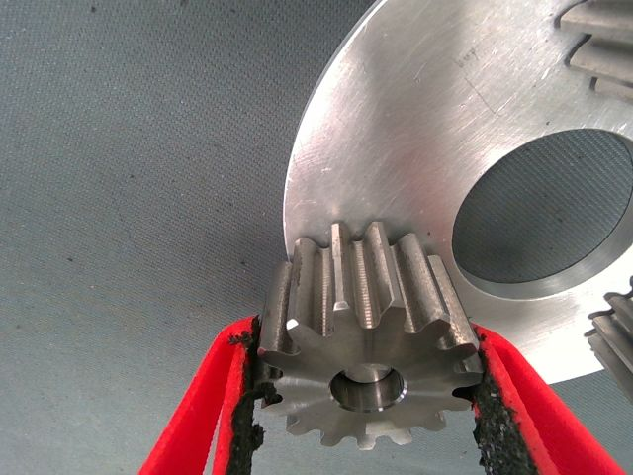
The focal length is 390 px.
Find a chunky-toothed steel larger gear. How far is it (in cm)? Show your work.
Pixel: (368, 335)
Endpoints: (258, 350), (467, 319)
Size in pixels = √((467 − 258)² + (350 − 319)²) = 211 px
Physical size ≈ 4.2 cm
Depth = focal length × physical size / size in pixels = 390 × 4.2 / 211 = 7.8 cm
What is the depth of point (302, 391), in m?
0.082
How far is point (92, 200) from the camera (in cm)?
10.2
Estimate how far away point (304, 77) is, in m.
0.086
